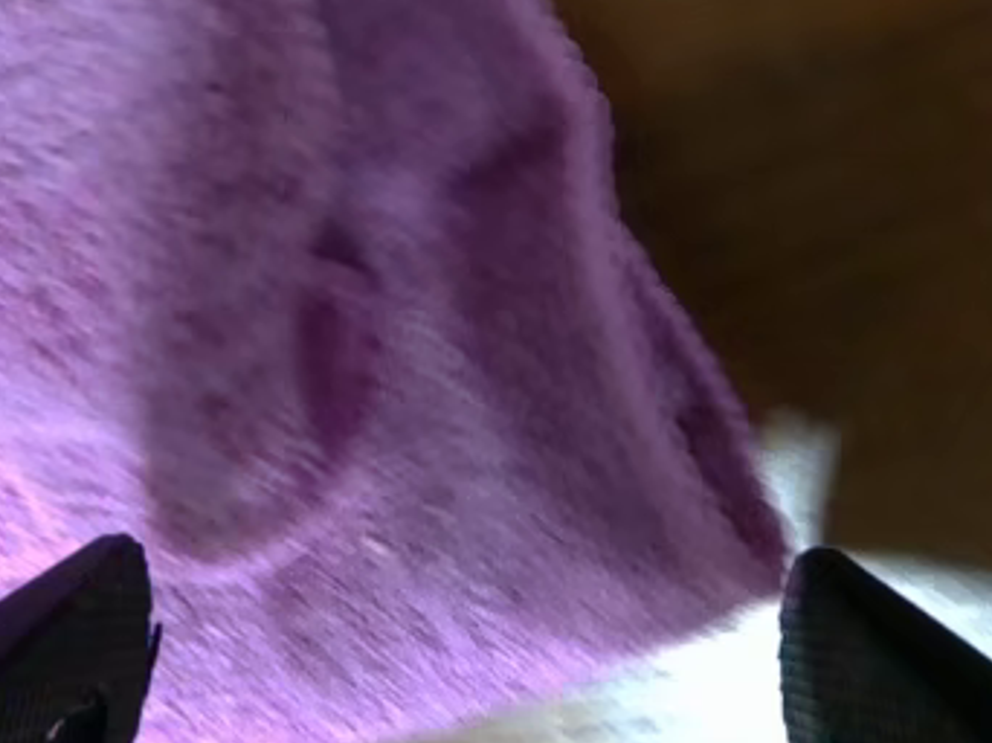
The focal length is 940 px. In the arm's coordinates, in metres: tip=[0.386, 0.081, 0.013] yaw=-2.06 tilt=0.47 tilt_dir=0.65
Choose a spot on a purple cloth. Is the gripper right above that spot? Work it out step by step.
Purple cloth: pixel (175, 274)
Going straight down, the gripper lands at: (505, 559)
Offset right in the picture ≈ -0.047 m
Offset up in the picture ≈ 0.028 m
Picture right, in the arm's axes = (cos(yaw), sin(yaw)) = (cos(-2.06), sin(-2.06)) = (-0.470, -0.883)
Picture up, in the arm's axes = (-sin(yaw), cos(yaw)) = (0.883, -0.470)
Move = offset right · picture right + offset up · picture up = -0.047 · (-0.470, -0.883) + 0.028 · (0.883, -0.470) = (0.047, 0.028) m
New position = tip + move = (0.386, 0.081) + (0.047, 0.028) = (0.433, 0.109) m
Length of the move = √(0.047² + 0.028²) = 0.055 m
Lined up (within 0.02 m)? 0.055 ≥ 0.02, so no
